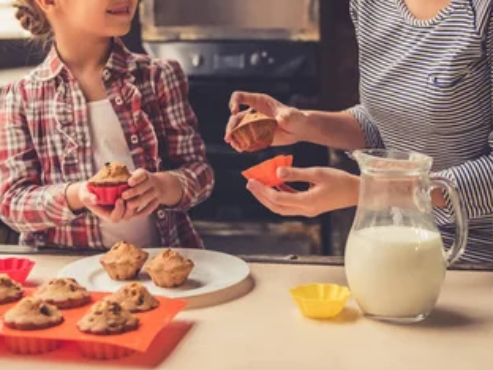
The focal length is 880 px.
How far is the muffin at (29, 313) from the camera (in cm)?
98.1
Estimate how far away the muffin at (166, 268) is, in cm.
115.8
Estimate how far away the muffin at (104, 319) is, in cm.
96.0
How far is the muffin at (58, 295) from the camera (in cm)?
105.9
